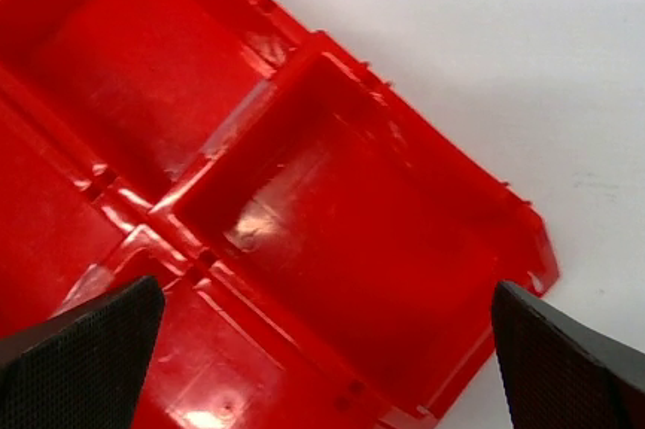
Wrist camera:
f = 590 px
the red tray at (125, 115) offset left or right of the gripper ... Left: 5.1 inches.
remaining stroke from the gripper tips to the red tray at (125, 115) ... 7.4 inches.
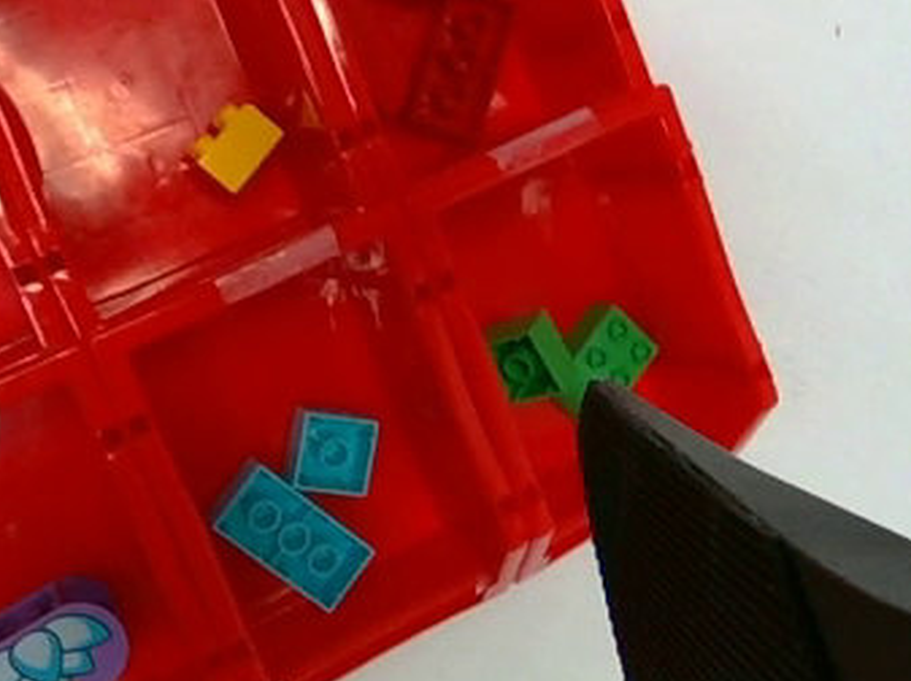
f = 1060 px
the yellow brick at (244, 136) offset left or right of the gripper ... Left: 1.0 inches.
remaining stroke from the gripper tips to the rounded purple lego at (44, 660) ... 2.1 inches.
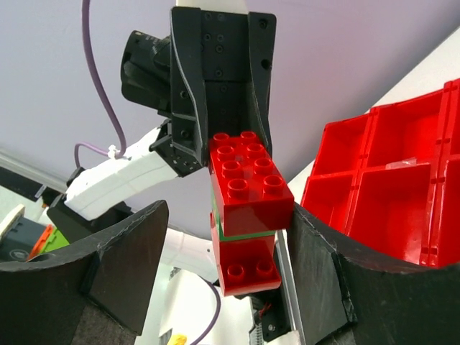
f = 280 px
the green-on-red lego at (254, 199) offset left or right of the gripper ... Right: 0.5 inches.
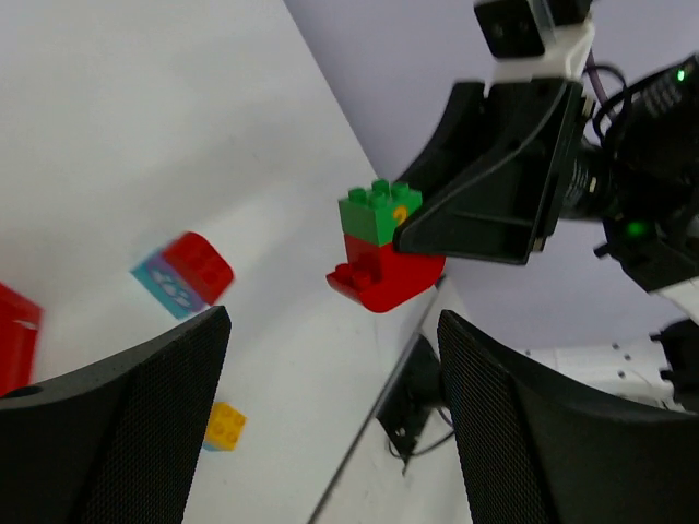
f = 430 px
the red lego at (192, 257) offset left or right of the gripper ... Left: 4.9 inches.
